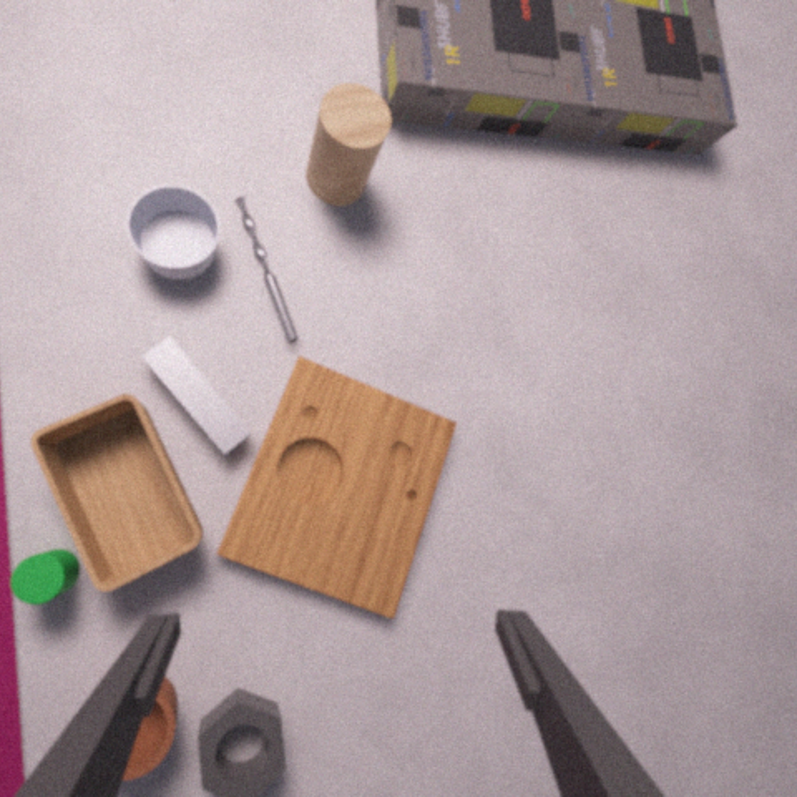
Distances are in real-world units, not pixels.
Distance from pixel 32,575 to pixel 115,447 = 69 mm
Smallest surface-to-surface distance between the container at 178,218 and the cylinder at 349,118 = 64 mm
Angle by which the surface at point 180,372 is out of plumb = 90 deg
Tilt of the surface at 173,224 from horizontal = 0 deg
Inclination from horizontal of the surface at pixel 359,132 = 0 deg
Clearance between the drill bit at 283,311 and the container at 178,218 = 17 mm
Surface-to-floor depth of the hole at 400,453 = 4 mm
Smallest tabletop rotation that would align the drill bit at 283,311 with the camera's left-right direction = 68 deg
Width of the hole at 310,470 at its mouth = 36 mm
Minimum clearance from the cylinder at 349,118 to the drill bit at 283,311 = 40 mm
